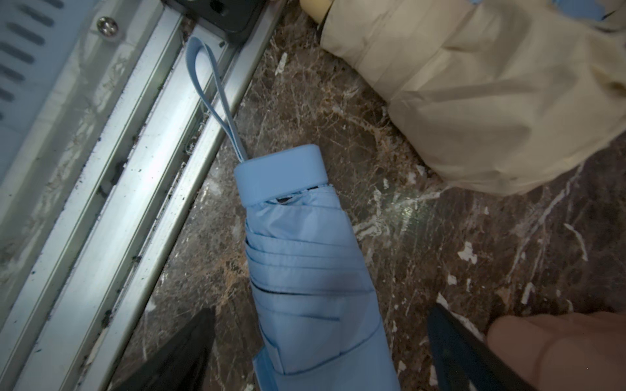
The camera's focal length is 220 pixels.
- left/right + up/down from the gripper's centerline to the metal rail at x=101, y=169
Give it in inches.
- left: 5.1 in, up: 1.7 in
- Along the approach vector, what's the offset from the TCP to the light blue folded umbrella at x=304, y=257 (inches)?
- approximately 1.3 in
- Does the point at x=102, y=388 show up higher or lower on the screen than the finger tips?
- lower
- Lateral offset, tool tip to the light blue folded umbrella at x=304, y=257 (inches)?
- left: 0.3 in
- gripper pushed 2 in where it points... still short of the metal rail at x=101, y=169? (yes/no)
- yes
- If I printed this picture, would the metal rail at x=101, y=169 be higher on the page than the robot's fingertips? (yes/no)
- yes
